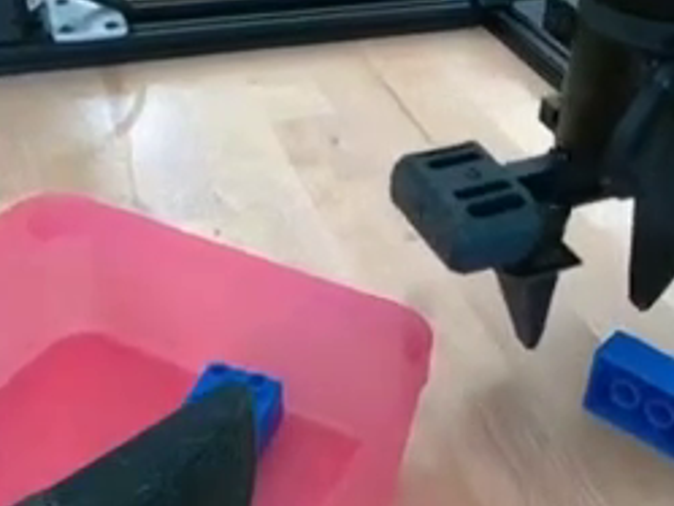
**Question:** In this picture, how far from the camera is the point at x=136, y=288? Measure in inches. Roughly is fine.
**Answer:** 15 inches

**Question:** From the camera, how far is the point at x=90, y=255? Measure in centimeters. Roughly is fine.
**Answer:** 38 centimeters

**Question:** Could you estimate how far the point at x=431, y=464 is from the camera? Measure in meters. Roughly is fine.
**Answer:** 0.34 meters

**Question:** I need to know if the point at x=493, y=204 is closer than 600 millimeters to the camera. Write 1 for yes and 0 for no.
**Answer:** 1

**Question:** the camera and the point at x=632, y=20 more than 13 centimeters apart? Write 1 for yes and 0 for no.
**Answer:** 1

